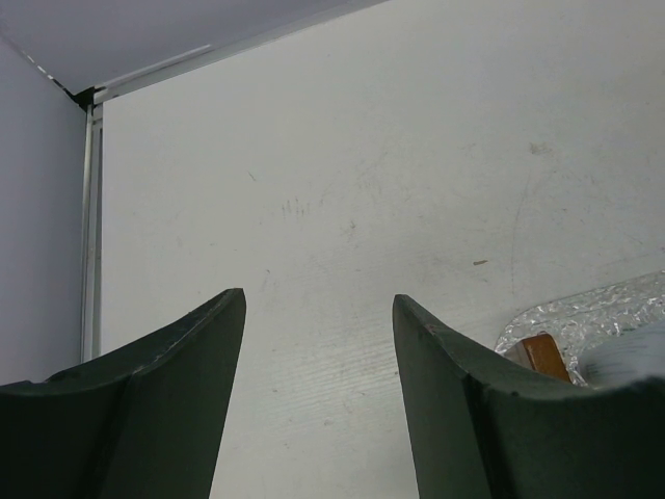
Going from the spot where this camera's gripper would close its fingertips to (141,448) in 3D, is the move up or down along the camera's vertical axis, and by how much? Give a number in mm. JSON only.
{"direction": "down", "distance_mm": 18}

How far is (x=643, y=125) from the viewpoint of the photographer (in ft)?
1.23

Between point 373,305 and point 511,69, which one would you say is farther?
point 511,69

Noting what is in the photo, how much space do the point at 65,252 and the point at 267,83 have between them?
0.32m

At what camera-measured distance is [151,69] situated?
1.850ft

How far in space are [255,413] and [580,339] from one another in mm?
282

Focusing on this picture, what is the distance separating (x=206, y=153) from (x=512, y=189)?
1.108 ft

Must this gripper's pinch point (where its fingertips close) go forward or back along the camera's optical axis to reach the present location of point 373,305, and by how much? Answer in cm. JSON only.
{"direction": "forward", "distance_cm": 22.6}

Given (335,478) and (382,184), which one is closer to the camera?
(335,478)

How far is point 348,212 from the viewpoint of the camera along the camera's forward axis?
0.41 metres

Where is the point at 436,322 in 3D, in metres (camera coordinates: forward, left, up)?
(0.111, -0.029, -0.019)

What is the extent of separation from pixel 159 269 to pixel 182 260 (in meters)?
0.03

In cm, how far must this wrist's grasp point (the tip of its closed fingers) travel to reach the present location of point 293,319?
24.5

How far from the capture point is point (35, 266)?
451 mm

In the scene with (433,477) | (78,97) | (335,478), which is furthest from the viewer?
(78,97)

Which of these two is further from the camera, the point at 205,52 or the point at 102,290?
the point at 205,52

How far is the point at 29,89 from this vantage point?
50.7 cm

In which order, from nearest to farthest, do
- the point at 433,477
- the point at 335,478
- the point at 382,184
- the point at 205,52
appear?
1. the point at 433,477
2. the point at 335,478
3. the point at 382,184
4. the point at 205,52

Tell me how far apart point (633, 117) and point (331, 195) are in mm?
295

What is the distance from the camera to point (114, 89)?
56.9cm

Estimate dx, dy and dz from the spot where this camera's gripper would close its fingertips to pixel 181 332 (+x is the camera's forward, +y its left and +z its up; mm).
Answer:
(-48, 32, -2)

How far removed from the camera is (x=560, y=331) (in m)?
0.33

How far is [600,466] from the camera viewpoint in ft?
0.13

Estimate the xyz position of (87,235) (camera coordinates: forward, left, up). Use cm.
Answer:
(51.1, 30.6, 2.3)

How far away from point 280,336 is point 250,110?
0.27 metres

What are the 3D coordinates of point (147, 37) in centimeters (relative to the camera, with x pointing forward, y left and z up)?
(53.0, 24.0, 28.3)

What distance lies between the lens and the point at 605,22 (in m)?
0.42
